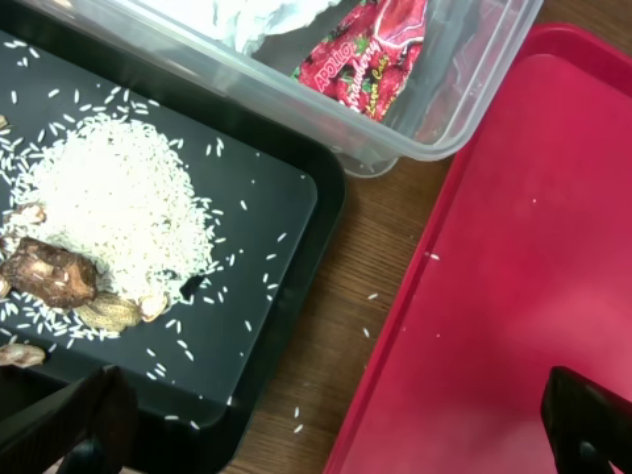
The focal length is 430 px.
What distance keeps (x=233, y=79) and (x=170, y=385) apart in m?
0.174

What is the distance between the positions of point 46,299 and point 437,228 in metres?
0.222

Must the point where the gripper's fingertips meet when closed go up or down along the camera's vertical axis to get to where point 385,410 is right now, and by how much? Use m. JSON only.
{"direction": "down", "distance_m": 0.075}

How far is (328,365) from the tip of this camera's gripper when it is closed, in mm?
175

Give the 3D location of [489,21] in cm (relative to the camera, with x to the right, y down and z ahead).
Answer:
(7.5, -9.3, 17.9)

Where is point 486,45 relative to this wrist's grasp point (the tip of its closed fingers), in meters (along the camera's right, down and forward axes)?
(0.065, -0.111, 0.073)

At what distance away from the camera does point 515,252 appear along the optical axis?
0.275 metres

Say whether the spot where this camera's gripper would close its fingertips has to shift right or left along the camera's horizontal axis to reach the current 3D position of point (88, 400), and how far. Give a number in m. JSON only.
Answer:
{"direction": "left", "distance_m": 0.047}

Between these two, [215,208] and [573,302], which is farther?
[573,302]

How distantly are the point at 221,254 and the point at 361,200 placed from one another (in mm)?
90

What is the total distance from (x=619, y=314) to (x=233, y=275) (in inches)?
10.41

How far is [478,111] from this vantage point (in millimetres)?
162

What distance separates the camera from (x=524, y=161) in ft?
0.900

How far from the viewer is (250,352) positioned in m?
0.256

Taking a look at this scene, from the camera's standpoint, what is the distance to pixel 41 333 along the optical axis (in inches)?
9.51

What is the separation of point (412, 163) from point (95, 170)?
18.4 centimetres

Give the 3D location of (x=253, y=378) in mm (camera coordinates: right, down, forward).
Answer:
(-36, 83, 251)

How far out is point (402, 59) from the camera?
9.61 inches

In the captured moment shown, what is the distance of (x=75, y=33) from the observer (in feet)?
0.713

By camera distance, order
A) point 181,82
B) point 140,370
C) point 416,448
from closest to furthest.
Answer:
point 181,82, point 140,370, point 416,448

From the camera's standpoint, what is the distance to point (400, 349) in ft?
0.877

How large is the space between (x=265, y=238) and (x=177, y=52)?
0.112 metres

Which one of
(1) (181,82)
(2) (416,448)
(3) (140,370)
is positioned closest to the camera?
(1) (181,82)

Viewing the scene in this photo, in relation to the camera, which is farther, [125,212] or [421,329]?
[421,329]

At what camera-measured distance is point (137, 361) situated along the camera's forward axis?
0.248 meters

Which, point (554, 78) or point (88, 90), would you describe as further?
point (554, 78)

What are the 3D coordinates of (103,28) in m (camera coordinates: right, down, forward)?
(-0.097, -0.095, 0.199)
